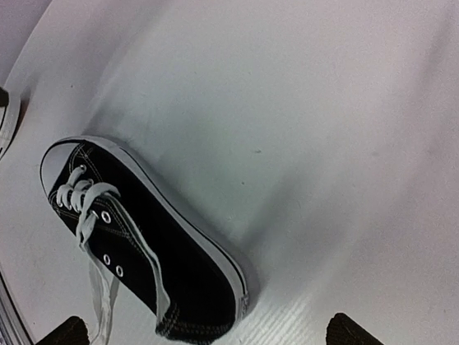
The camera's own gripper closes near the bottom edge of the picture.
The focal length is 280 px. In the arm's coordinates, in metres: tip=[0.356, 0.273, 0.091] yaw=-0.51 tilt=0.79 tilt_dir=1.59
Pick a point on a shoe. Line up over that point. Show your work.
Shoe: pixel (101, 189)
Spot straight below the gripper: (276, 293)
Error right in the image ~ -0.111 m
Error up in the image ~ 0.072 m
Image right, in the arm's axes = (cos(yaw), sin(yaw)) = (cos(-0.51), sin(-0.51)) = (0.873, -0.488)
Image up, in the arm's axes = (-sin(yaw), cos(yaw)) = (0.488, 0.873)
Move = error right * image right + error up * image up = -0.111 * (0.873, -0.488) + 0.072 * (0.488, 0.873) = (-0.062, 0.117) m
New position = tip + move = (0.356, 0.273) + (-0.062, 0.117) = (0.294, 0.390) m
Length of the move = sqrt((-0.062)**2 + 0.117**2) = 0.132 m
Lined up before moving (within 0.02 m)? 0.132 >= 0.02, so no
